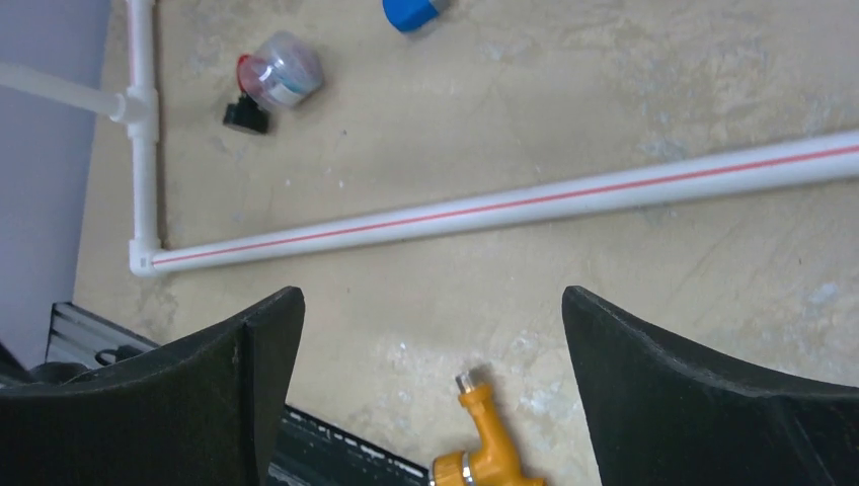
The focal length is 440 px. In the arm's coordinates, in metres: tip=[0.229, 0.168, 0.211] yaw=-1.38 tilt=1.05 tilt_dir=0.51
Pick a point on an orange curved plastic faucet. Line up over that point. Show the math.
Orange curved plastic faucet: at (490, 466)
Where the gripper would land: (567, 288)
Gap right in the image ≈ -0.053 m
Gap up in the image ≈ -0.130 m
Image right, in the arm's axes = (cos(yaw), sin(yaw)) = (cos(-1.38), sin(-1.38)) = (0.190, -0.982)
Image up, in the arm's axes = (-sin(yaw), cos(yaw)) = (0.982, 0.190)
Move = gap right × image right + gap up × image up = -0.053 × (0.190, -0.982) + (-0.130) × (0.982, 0.190) = (-0.138, 0.027) m
New position = tip + move = (0.229, 0.168) + (-0.138, 0.027) = (0.091, 0.195) m
Length of the move = √((-0.138)² + 0.027²) = 0.141 m
Lined up before the move (within 0.02 m)? 0.141 ≥ 0.02, so no
